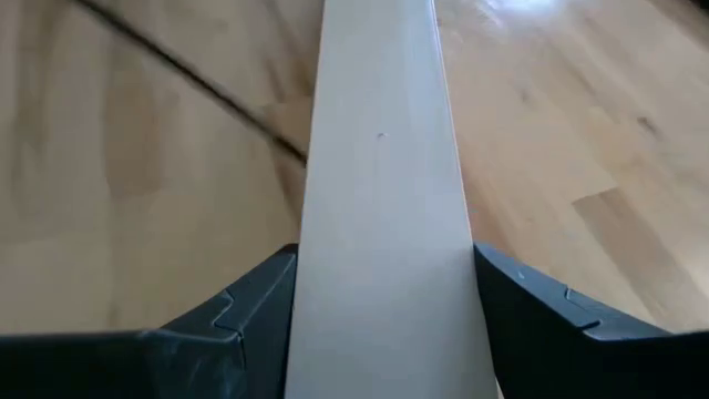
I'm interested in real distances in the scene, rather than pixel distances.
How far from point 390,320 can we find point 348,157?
52 mm

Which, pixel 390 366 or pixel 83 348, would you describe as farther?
pixel 390 366

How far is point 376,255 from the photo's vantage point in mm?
96

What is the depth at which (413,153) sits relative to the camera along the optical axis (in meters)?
0.116

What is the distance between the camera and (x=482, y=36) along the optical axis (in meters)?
0.310

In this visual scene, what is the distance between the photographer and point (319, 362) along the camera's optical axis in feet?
0.270

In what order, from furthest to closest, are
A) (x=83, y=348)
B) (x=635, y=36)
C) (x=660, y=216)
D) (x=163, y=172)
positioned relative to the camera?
(x=635, y=36)
(x=660, y=216)
(x=163, y=172)
(x=83, y=348)

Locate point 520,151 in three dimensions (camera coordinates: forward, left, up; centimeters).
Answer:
(25.0, -11.5, 3.4)

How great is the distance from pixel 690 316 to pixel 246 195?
0.874ft

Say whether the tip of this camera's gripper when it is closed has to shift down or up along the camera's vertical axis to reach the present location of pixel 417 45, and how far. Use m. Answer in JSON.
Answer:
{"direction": "up", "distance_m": 0.081}

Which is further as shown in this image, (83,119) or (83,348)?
(83,119)

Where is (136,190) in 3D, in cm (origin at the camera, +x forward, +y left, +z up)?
(19.7, 12.2, 0.6)

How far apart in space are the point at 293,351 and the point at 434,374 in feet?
0.109

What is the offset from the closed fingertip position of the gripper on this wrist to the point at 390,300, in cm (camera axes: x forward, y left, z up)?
(-1.9, 0.2, -0.7)

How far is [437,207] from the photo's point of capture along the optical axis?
0.106 m

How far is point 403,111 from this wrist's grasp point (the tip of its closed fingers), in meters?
0.053

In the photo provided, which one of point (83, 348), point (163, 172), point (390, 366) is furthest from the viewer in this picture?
point (163, 172)

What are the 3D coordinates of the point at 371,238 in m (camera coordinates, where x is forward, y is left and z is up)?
(0.099, -0.004, -0.011)

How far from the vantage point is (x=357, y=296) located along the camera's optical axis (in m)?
0.090

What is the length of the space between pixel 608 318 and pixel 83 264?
211 mm

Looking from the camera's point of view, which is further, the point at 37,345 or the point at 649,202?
the point at 649,202

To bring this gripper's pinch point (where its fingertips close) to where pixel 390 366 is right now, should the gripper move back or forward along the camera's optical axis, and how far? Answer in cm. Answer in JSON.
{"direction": "back", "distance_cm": 2.7}

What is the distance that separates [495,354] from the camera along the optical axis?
0.086 metres

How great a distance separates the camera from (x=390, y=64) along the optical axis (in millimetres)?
138

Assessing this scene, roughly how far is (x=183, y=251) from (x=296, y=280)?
0.120 m

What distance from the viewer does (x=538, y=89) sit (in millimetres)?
286
